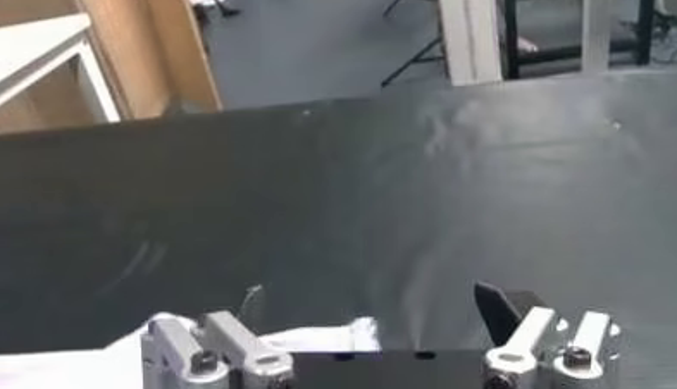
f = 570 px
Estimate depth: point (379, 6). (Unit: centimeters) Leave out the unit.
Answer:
348.1
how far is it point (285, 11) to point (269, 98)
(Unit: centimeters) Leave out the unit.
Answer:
138.2
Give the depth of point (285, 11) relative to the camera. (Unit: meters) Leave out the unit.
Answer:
3.787
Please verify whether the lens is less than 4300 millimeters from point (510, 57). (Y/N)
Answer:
Y.
